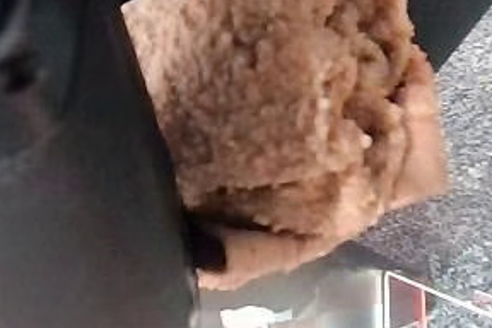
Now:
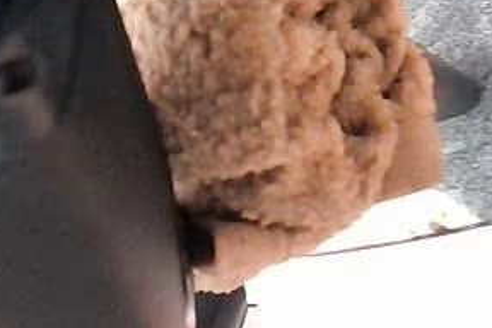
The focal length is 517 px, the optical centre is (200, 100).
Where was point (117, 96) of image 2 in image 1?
on the gripper
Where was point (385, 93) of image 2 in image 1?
moved
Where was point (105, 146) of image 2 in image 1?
on the gripper
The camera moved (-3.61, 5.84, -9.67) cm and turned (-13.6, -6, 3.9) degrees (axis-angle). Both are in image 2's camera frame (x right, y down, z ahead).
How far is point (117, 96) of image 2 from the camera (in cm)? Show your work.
Same point in image 1: it moves with the camera, so can't triangulate
Estimated depth ≈ 6.5 cm
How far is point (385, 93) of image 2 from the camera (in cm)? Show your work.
Same point in image 1: it moved, so can't triangulate
Estimated depth ≈ 8.3 cm
